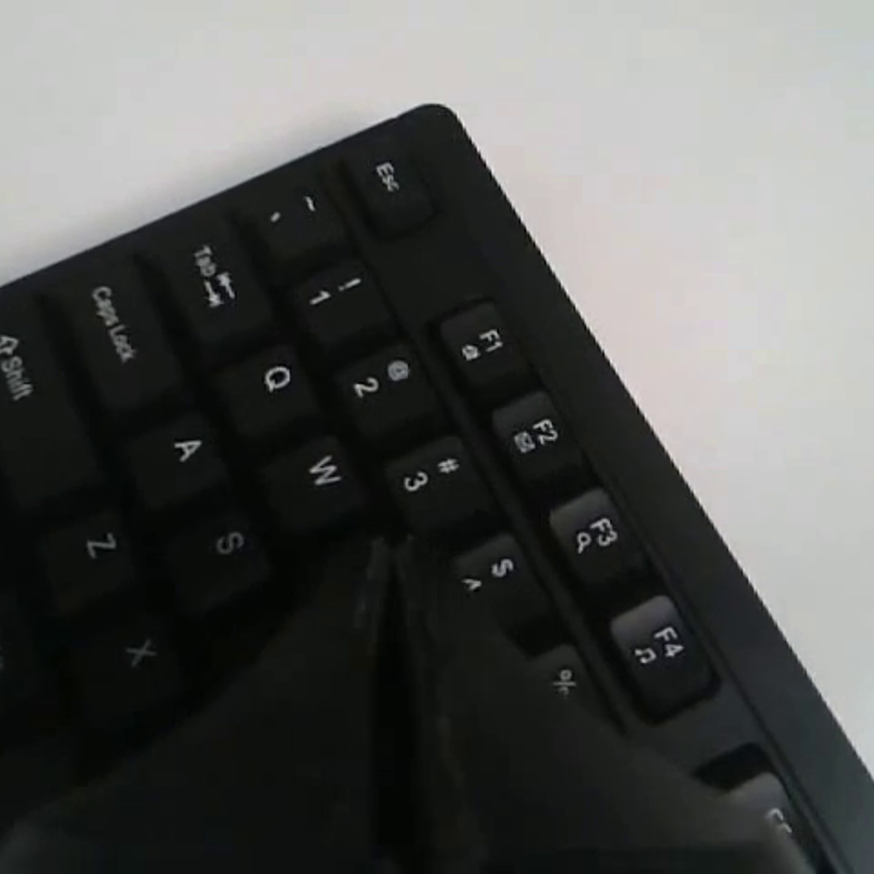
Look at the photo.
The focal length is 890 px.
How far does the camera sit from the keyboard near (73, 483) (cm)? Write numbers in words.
fifteen centimetres

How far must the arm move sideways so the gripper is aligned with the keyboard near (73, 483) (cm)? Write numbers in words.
left by five centimetres

